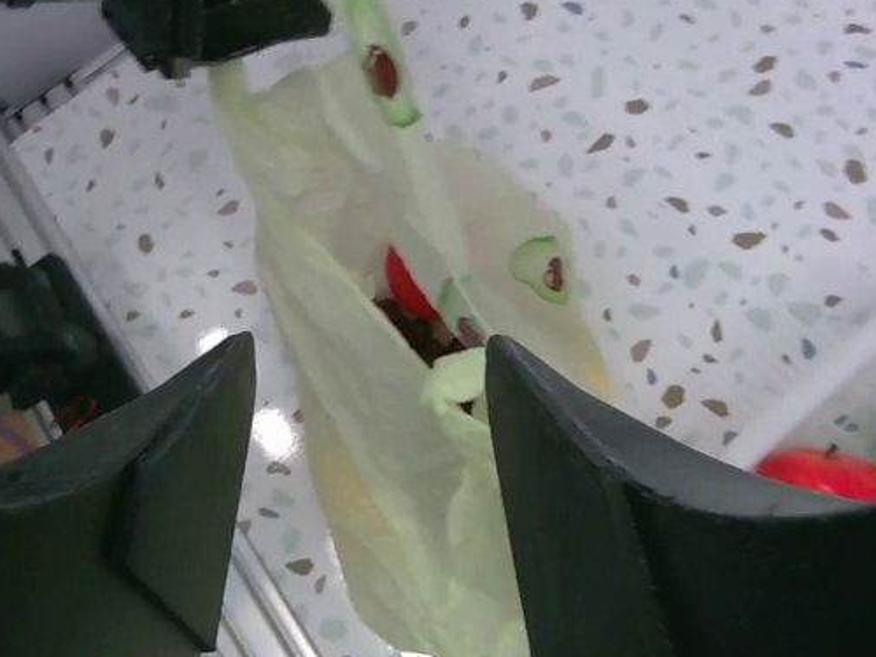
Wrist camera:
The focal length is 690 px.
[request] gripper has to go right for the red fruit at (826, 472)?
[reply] Yes.
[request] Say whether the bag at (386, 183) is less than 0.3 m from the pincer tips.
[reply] Yes.
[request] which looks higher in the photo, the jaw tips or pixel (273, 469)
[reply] The jaw tips.
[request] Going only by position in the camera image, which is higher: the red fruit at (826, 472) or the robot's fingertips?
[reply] The robot's fingertips.
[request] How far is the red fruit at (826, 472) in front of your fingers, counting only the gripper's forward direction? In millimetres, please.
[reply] 86 mm.
